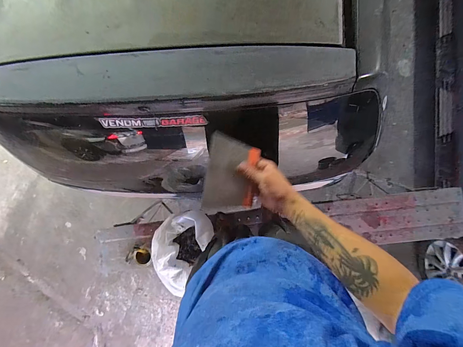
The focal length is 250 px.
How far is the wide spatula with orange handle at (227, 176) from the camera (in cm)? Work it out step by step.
Endpoints: (220, 131), (208, 212)
True size: about 16.3 cm
Apparent size = sqrt((220 - 208)^2 + (212 - 131)^2) = 82 px
Distance = focal length * true size / apparent size = 250 * 16.3 / 82 = 49.7 cm
